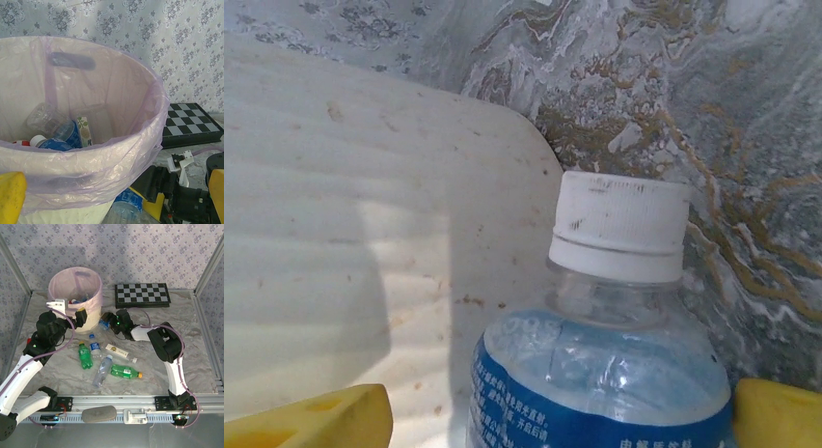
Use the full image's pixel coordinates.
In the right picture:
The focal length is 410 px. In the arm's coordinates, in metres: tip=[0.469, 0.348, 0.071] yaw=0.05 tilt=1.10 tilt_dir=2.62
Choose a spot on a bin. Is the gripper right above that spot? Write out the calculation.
Bin: at (339, 208)
Spot straight below the gripper: (562, 403)
Offset right in the image ≈ -0.041 m
Offset up in the image ≈ 0.049 m
Image right, in the arm's axes = (cos(yaw), sin(yaw)) = (cos(0.05), sin(0.05)) = (0.999, 0.050)
Image up, in the arm's axes = (-sin(yaw), cos(yaw)) = (-0.050, 0.999)
Move = offset right × image right + offset up × image up = -0.041 × (0.999, 0.050) + 0.049 × (-0.050, 0.999) = (-0.043, 0.047) m
New position = tip + move = (0.469, 0.348) + (-0.043, 0.047) = (0.426, 0.395) m
Length of the move = √((-0.043)² + 0.047²) = 0.064 m
Lined up (within 0.02 m)? 0.064 ≥ 0.02, so no
